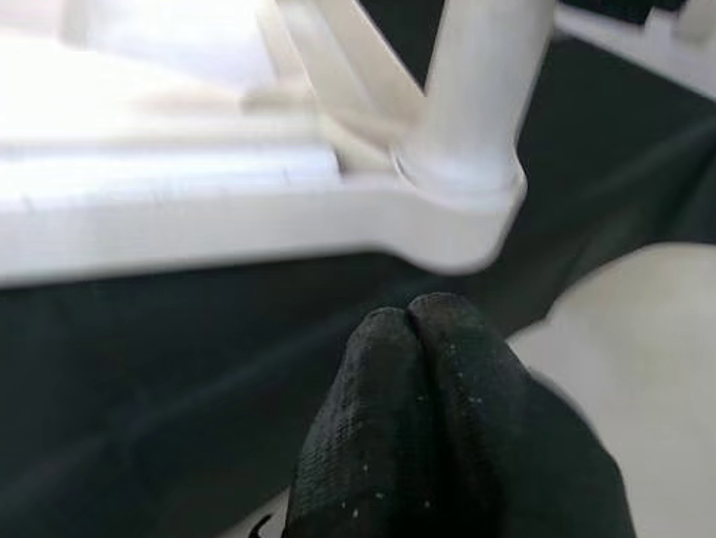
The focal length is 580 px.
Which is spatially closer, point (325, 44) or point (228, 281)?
point (228, 281)

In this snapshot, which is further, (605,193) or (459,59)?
(605,193)

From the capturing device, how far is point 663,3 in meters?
0.174

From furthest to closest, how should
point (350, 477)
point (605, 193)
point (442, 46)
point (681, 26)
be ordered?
point (605, 193) → point (442, 46) → point (681, 26) → point (350, 477)

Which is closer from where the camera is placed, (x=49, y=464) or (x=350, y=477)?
(x=350, y=477)

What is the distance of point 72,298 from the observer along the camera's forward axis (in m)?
0.240

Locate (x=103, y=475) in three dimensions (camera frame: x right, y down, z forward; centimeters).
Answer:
(-9.0, 7.3, 21.1)

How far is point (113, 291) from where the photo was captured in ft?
0.805

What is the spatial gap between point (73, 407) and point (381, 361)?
179 millimetres

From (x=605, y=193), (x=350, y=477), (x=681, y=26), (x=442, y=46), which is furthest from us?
(x=605, y=193)

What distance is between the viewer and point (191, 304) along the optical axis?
248 mm

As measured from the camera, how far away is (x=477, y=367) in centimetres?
6.9

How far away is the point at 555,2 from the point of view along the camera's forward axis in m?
0.208

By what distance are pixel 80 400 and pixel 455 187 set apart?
0.173 meters

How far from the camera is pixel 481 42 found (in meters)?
0.220

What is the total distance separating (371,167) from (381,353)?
20.5cm

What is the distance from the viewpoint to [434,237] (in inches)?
11.02

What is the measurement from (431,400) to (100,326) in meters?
0.198

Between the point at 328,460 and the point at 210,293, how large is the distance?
199mm

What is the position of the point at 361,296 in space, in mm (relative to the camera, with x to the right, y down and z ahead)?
(2, 12, 266)

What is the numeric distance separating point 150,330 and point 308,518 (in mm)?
194

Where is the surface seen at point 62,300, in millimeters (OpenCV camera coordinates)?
(-119, 13, 239)

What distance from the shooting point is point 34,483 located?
0.649 ft
